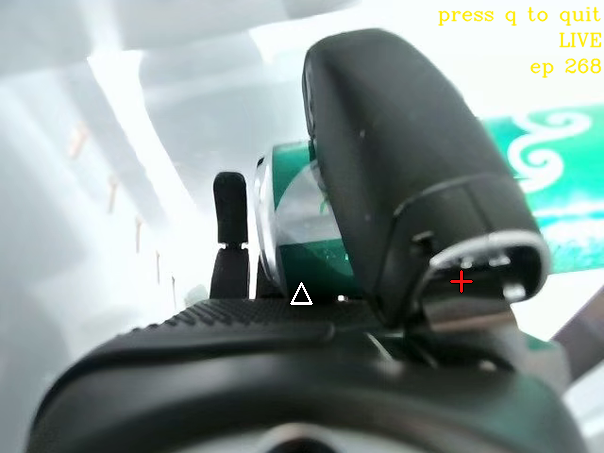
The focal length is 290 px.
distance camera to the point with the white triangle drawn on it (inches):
3.7
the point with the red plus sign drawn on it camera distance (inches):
2.0
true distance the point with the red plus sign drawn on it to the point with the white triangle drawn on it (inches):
2.1
